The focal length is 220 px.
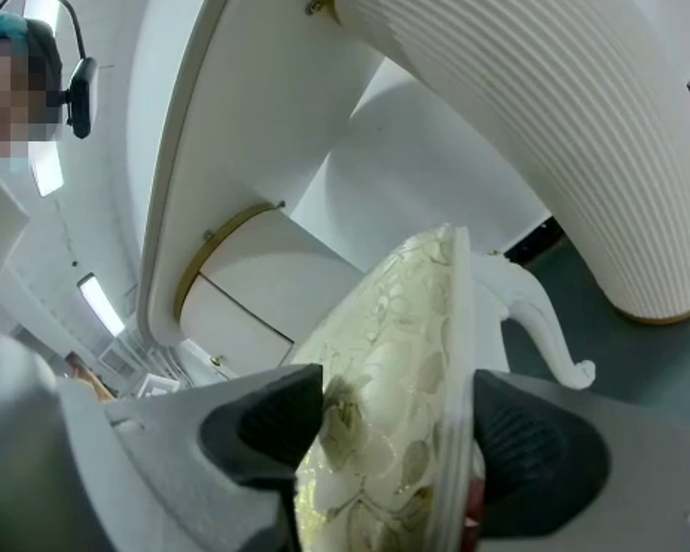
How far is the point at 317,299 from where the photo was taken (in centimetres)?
46.3

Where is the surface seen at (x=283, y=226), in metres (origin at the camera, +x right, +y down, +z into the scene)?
(-0.140, -0.108, 0.503)

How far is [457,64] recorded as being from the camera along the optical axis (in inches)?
5.99

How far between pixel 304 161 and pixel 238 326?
0.428 m

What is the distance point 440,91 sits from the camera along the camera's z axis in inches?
8.25

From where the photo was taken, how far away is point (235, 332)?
0.421 metres

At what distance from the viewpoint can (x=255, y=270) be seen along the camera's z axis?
1.439 feet

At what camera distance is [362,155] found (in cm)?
62.2

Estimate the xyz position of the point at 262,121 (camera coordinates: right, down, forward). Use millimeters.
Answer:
(-142, -239, 313)

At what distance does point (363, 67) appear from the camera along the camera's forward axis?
38.4 centimetres

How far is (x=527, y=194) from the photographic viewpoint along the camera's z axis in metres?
0.468

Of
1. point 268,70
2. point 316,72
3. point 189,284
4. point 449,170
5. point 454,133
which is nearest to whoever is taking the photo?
point 268,70

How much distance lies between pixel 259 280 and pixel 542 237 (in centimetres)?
75.6

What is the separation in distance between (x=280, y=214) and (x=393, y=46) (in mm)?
416

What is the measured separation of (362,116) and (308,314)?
1.790 feet

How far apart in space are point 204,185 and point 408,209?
21.47 inches

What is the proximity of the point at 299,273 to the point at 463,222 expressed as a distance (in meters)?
0.496

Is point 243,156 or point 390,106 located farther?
point 390,106

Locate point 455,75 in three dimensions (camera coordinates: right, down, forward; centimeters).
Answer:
(10.7, -21.7, 16.6)

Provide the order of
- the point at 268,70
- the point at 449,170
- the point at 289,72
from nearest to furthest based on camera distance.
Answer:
the point at 268,70 < the point at 289,72 < the point at 449,170

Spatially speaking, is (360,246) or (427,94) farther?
(360,246)

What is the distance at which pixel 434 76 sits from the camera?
0.191 m
